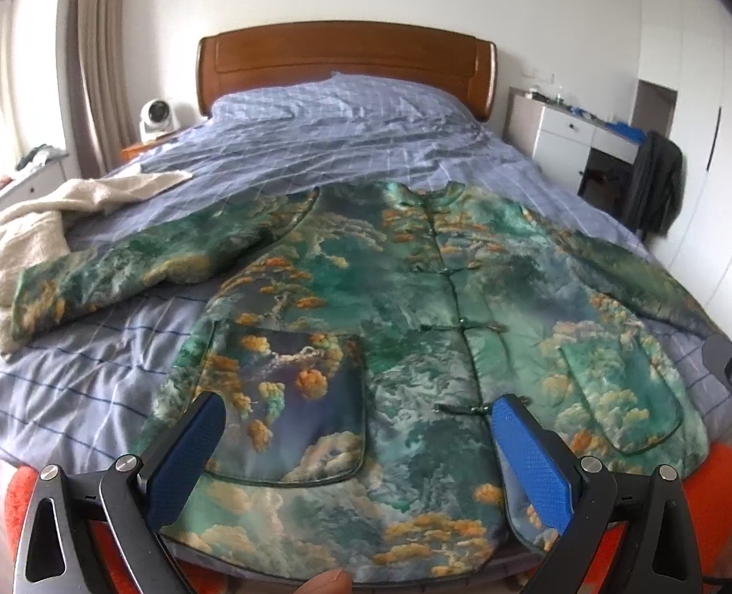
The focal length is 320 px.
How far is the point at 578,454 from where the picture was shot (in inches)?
7.38

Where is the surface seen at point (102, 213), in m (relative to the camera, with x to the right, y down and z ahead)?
(-0.569, -0.187, 0.501)

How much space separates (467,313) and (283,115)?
1415mm

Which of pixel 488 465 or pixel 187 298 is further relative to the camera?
pixel 187 298

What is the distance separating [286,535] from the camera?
0.154m

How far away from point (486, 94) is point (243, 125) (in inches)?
56.43

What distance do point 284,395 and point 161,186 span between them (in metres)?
0.611

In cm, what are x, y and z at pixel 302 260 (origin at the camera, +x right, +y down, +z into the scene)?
(-7.5, -4.3, 37.4)

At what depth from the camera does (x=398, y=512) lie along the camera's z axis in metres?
0.171

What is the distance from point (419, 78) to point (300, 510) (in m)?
2.007

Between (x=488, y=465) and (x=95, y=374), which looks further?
(x=95, y=374)

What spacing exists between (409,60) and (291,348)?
74.75 inches

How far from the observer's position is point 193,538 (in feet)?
0.454

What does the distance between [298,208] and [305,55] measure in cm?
161.7

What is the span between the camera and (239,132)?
104.2cm

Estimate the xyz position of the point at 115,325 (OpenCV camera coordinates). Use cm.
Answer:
(-30.0, 3.2, 29.5)

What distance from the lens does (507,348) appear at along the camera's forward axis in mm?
281

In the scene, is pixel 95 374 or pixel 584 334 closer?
pixel 95 374

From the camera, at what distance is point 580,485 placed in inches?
2.21

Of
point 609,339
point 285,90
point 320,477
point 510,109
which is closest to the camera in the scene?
point 320,477

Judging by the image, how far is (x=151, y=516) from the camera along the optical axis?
0.050m

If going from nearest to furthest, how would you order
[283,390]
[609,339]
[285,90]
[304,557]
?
[304,557]
[283,390]
[609,339]
[285,90]

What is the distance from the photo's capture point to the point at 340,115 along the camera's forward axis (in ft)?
4.326
